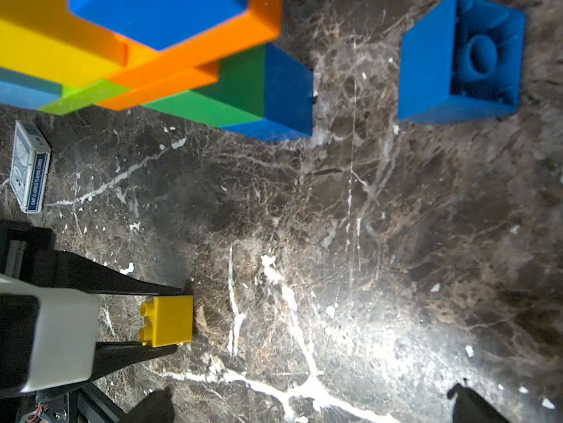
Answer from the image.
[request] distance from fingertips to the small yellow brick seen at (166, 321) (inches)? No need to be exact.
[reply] 6
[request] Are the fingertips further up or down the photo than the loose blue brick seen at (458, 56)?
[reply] down
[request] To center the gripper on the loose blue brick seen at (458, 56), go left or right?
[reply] right
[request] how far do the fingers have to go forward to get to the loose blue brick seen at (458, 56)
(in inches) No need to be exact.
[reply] 2
